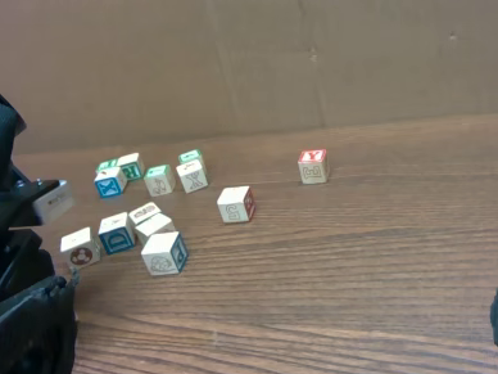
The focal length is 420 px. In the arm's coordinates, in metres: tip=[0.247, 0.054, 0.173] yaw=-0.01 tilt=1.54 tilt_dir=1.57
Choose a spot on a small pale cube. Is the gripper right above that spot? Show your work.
Small pale cube: at (164, 253)
Spot straight below the gripper: below the picture
Offset right in the picture: about -0.161 m
Offset up in the picture: about 0.237 m
Picture right, in the arm's axes = (cos(yaw), sin(yaw)) = (cos(-0.01), sin(-0.01)) = (1.000, -0.010)
Picture up, in the arm's axes = (-sin(yaw), cos(yaw)) = (0.010, 1.000)
Move = offset right * picture right + offset up * picture up = -0.161 * (1.000, -0.010) + 0.237 * (0.010, 1.000) = (-0.159, 0.239) m
New position = tip + move = (0.247, 0.054) + (-0.159, 0.239) = (0.088, 0.293) m
Length of the move = sqrt((-0.159)^2 + 0.239^2) = 0.287 m
Lined up (within 0.02 m)? 0.287 >= 0.02, so no
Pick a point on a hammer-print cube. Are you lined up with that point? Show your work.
Hammer-print cube: at (313, 162)
Spot straight below the gripper: below the picture
Offset right in the picture: about -0.014 m
Offset up in the picture: about 0.367 m
Picture right, in the arm's axes = (cos(yaw), sin(yaw)) = (cos(-0.01), sin(-0.01)) = (1.000, -0.010)
Picture up, in the arm's axes = (-sin(yaw), cos(yaw)) = (0.010, 1.000)
Move = offset right * picture right + offset up * picture up = -0.014 * (1.000, -0.010) + 0.367 * (0.010, 1.000) = (-0.010, 0.367) m
New position = tip + move = (0.247, 0.054) + (-0.010, 0.367) = (0.237, 0.421) m
Length of the move = sqrt((-0.010)^2 + 0.367^2) = 0.367 m
Lined up (within 0.02 m)? 0.367 >= 0.02, so no
